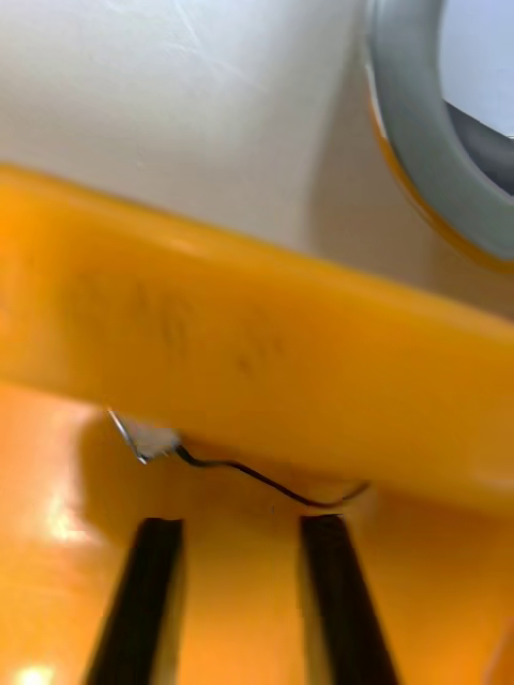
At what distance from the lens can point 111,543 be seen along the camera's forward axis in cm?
10.8

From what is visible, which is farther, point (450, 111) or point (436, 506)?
point (436, 506)

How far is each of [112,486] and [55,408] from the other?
0.96 inches

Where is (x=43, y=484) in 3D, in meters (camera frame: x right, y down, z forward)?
(-0.051, 0.038, 0.104)

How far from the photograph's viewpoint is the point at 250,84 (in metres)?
0.093

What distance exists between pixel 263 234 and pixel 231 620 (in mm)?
103

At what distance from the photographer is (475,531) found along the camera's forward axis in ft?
0.363

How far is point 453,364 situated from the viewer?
0.034 meters

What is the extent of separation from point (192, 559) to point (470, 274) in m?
0.101

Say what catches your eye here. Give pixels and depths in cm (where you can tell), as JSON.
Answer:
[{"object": "wall you see bench", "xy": [181, 108], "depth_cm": 9.3}, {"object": "black cable", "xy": [268, 482]}]

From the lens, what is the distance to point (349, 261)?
0.100 metres

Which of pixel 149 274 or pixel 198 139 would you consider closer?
pixel 149 274

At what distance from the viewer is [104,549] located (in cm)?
10.8

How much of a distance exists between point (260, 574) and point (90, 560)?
0.045m

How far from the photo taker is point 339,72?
9.3cm

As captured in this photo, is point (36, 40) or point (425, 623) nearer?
point (36, 40)

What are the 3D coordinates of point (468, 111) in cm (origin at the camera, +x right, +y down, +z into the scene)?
(4.9, -4.9, 9.3)

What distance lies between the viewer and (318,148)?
96 mm
